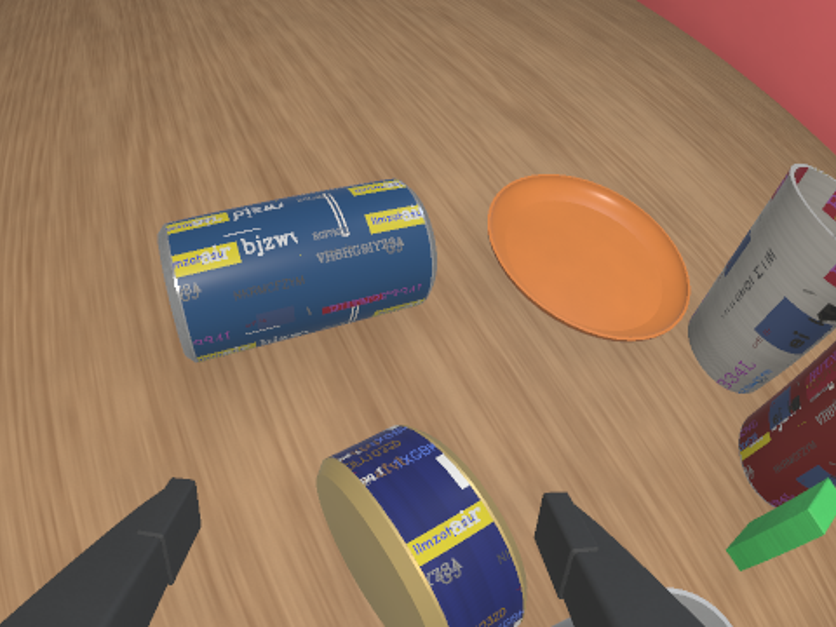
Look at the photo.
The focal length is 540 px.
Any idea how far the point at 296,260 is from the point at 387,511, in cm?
around 11.9 cm
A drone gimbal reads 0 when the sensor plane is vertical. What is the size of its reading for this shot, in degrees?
around 51°
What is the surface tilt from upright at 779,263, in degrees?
around 2°
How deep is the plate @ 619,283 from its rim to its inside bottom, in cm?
around 1.2 cm
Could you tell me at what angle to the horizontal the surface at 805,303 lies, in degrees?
around 88°
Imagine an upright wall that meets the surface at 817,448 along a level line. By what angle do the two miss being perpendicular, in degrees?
around 90°
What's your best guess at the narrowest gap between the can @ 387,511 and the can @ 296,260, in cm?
around 6.6 cm
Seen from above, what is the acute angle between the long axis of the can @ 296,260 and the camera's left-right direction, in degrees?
around 25°
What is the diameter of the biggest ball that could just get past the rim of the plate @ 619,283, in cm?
around 13.9 cm
